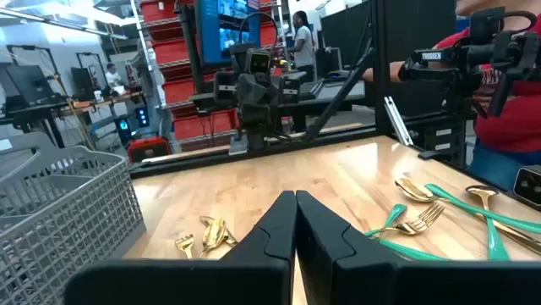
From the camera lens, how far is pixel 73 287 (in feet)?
0.119

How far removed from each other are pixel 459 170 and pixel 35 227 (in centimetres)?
62.5

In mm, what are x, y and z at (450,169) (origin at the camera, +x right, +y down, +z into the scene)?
(318, 26, 485)

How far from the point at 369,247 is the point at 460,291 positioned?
0.025 meters

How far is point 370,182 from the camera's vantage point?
47.7 centimetres

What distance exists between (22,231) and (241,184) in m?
0.324

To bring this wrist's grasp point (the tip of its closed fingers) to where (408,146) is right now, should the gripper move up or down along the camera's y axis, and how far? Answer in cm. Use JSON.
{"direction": "up", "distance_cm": 3.8}

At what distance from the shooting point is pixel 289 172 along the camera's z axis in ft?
1.847

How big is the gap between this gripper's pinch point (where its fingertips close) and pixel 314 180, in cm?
41.7

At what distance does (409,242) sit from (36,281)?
42.6 cm

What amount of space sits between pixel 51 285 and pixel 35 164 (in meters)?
0.173

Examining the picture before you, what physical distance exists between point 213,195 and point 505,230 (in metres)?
0.429

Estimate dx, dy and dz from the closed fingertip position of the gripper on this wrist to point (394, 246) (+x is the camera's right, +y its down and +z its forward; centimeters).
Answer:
(13.1, 8.7, 20.7)

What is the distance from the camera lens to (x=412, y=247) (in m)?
0.318

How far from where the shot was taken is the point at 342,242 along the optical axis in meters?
0.064

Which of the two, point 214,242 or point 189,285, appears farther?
point 214,242

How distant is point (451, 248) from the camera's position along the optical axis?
0.307m

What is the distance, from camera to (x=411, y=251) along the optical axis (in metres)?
0.308

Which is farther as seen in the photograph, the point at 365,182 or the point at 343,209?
the point at 365,182

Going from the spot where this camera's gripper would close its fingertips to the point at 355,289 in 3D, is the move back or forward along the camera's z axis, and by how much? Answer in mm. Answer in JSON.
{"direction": "back", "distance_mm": 57}

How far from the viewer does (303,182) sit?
515 millimetres

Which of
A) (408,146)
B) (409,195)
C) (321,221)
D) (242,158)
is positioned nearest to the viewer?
(321,221)

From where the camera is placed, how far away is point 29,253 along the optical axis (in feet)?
0.950

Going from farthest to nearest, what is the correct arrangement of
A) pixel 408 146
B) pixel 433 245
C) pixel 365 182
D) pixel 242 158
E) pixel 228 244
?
pixel 242 158
pixel 408 146
pixel 365 182
pixel 228 244
pixel 433 245

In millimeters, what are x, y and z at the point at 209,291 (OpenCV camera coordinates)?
(-8, 18, 36)

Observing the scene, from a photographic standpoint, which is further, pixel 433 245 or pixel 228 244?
pixel 228 244

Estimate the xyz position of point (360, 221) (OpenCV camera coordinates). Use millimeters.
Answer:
(124, 93, 385)
